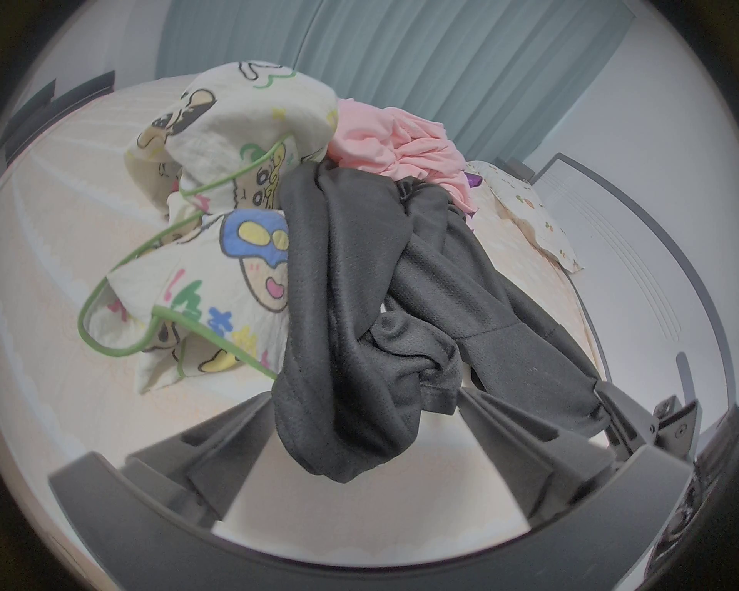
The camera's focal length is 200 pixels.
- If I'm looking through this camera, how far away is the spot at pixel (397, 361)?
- ~9.2 cm
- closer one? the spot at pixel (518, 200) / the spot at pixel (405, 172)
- The spot at pixel (405, 172)
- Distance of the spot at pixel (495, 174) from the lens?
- ~71.5 cm
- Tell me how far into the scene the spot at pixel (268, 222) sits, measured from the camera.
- ~7.7 cm
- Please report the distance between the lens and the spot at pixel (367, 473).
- ~7.8 cm
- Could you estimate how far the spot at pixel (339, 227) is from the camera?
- ~8.8 cm
